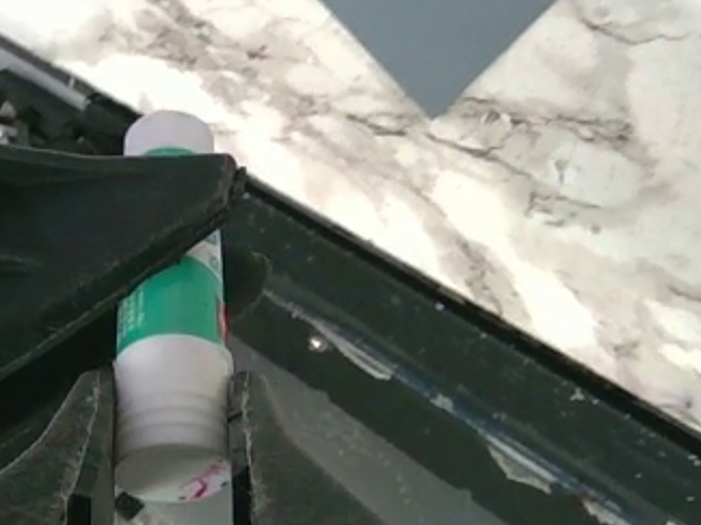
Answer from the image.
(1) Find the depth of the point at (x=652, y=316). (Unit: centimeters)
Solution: 35.2 cm
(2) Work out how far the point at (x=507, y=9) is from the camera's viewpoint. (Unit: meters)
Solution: 0.312 m
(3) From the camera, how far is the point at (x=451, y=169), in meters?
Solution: 0.370 m
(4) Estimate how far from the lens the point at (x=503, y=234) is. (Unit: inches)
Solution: 14.7 in
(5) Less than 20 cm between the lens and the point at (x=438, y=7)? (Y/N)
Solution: N
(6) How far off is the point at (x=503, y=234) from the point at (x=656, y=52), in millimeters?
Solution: 106 mm
